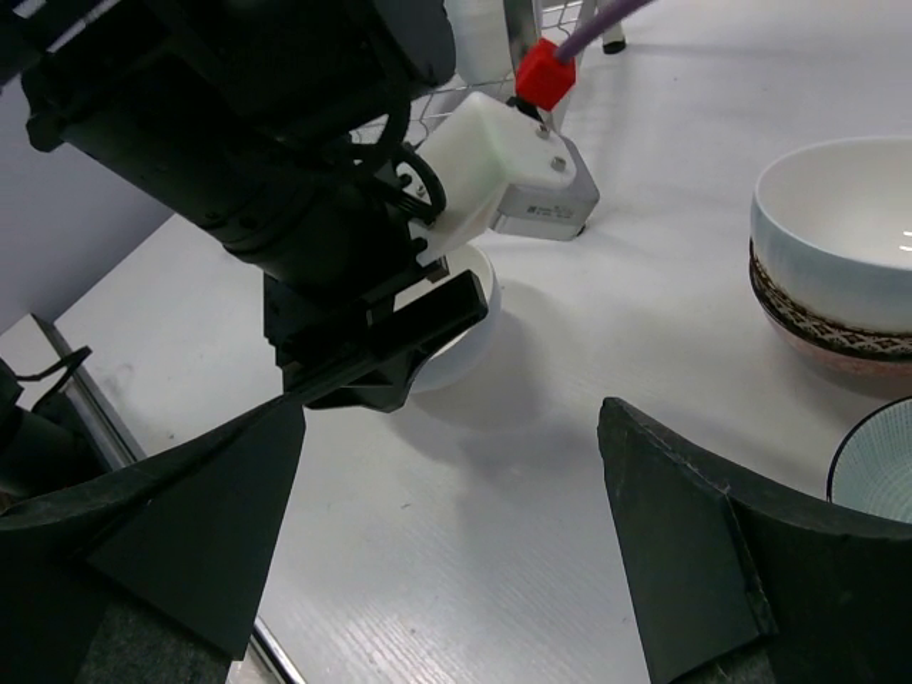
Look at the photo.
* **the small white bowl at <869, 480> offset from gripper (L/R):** 181 mm right
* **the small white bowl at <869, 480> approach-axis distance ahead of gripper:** 28 mm
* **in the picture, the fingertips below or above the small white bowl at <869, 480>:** above
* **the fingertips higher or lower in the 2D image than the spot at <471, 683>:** higher
